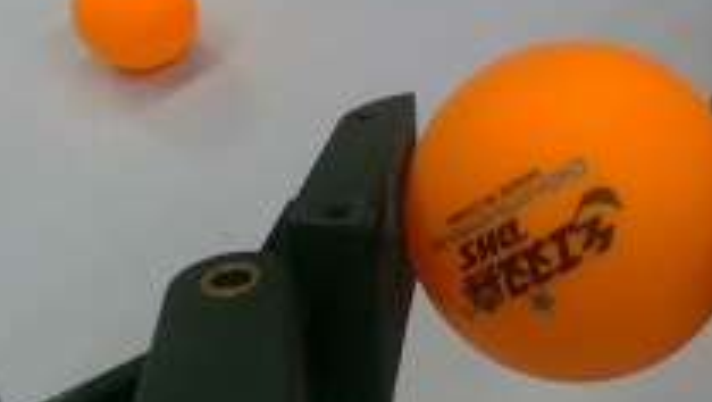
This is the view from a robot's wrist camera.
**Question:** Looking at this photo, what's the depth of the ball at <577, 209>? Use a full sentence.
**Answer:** Along the camera's viewing axis, the ball at <577, 209> is 0.079 m out.

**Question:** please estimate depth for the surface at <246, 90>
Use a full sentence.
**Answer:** From the viewpoint of this photo, the surface at <246, 90> is 0.271 m away.

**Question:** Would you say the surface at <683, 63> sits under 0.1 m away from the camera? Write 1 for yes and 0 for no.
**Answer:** 0

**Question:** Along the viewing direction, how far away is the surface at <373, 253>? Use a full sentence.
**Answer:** Relative to the camera, the surface at <373, 253> sits at a depth of 0.078 m.

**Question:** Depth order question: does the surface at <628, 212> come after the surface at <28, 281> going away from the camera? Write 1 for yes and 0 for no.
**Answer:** 0

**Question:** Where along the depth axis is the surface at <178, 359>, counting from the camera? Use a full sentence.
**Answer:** Relative to the camera, the surface at <178, 359> sits at a depth of 0.067 m.

